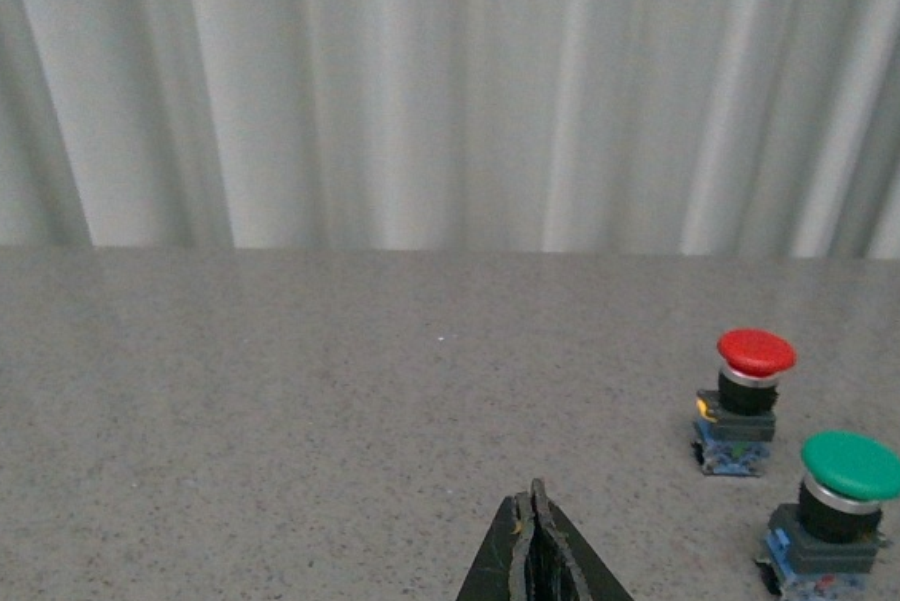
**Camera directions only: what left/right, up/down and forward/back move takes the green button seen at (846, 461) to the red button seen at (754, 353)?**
Left: 0 centimeters, up: 4 centimeters, forward: 8 centimeters.

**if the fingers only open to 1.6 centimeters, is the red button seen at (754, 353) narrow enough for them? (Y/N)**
N.

